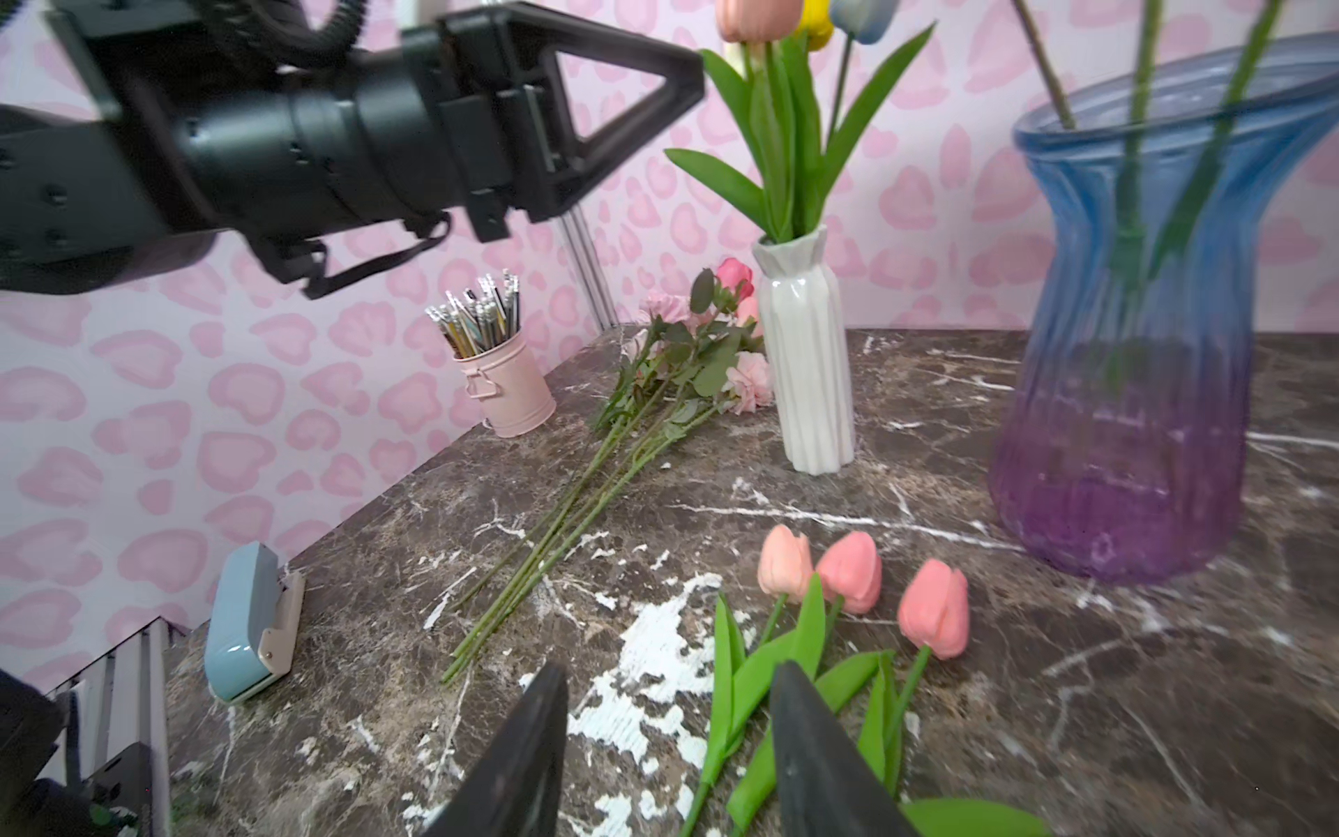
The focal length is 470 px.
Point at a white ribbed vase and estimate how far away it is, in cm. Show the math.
Pixel: (805, 363)
Endpoints: (789, 242), (829, 472)
Size in pixels = sqrt((829 - 789)^2 + (472 - 242)^2) = 233 px
Real size ≈ 17.8 cm
Depth = focal length * real size / size in pixels = 470 * 17.8 / 233 = 35.9 cm
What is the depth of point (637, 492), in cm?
45.5
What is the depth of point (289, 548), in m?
0.621
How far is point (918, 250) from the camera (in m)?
0.534
